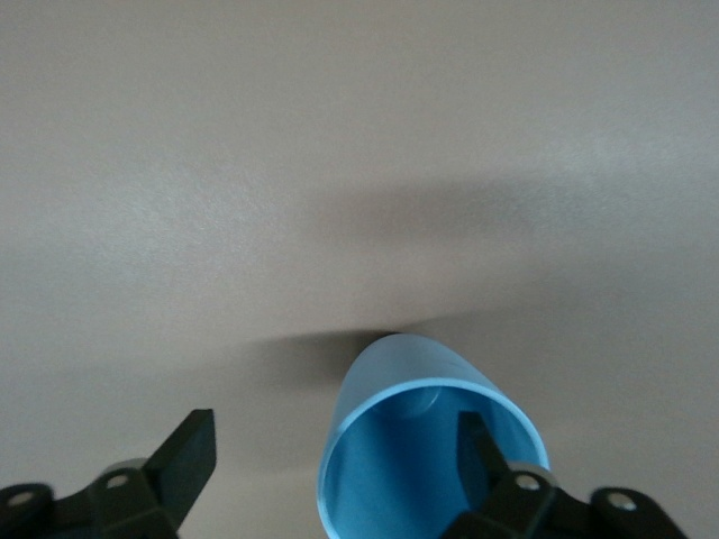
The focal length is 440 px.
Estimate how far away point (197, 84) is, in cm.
21.8
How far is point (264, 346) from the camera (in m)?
0.235
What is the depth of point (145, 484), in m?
0.105
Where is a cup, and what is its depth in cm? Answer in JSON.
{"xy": [388, 480], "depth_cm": 18.1}
